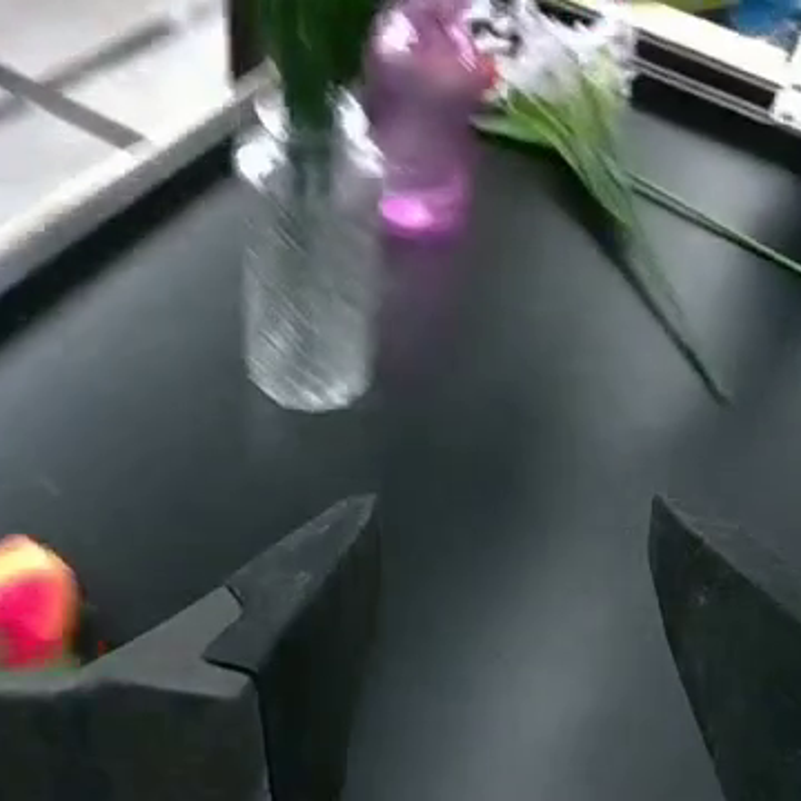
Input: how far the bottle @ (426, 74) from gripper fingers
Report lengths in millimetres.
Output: 299 mm.
